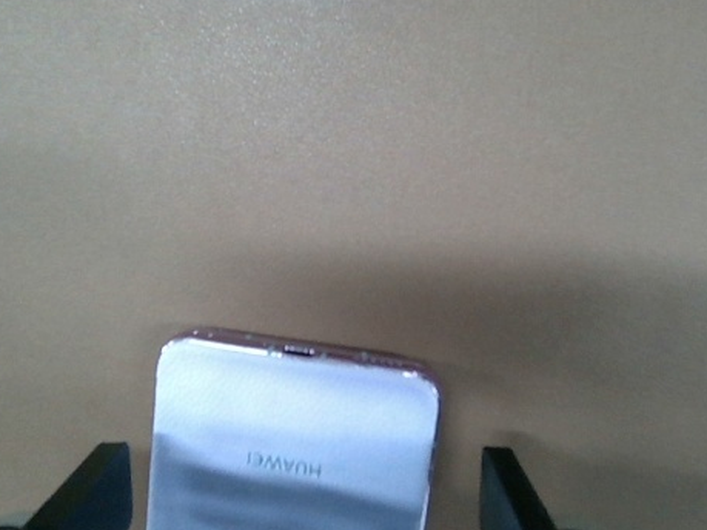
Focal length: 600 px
Prompt: How far away from the viewer does the phone at pixel x=293, y=481 sit, in centimetres? Roughly is fine.
Response: 16 cm.

Prompt: What's the distance to the spot at x=63, y=182 from the camera position, in centimetres? Roughly is fine.
Response: 17 cm.

Prompt: Would the spot at x=359, y=213 be more than 38 cm from the camera in this shot?
Response: No.

Prompt: Guess how far the spot at x=111, y=77 is from the lens. Measure in centimetres. Roughly is fine.
Response: 16 cm.

Prompt: I'd like to know the distance between the phone at pixel x=293, y=481 and the spot at x=111, y=77. Measure in centimetres. Roughly is fine.
Response: 12 cm.

